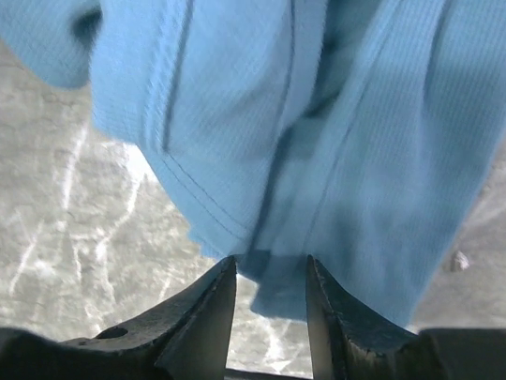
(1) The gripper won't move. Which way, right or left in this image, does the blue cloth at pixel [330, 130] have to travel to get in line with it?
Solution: left
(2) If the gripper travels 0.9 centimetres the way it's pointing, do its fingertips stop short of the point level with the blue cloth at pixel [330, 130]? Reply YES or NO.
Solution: YES
